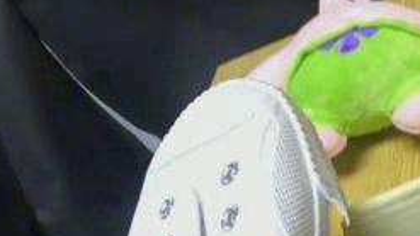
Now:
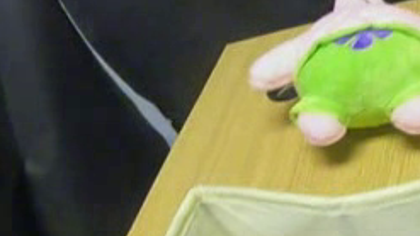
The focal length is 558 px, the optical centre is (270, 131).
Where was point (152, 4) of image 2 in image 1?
[138, 34]
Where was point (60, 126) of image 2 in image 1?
[66, 169]
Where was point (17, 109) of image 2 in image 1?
[20, 157]
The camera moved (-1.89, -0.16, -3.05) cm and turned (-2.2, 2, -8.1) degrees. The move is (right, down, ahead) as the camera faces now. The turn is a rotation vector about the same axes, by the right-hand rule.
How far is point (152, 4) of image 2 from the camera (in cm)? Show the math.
In image 1: (138, 34)
Lens distortion: too large to triangulate
Depth ≈ 90.4 cm
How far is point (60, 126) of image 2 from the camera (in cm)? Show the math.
In image 1: (66, 169)
Lens distortion: too large to triangulate
Depth ≈ 92.0 cm
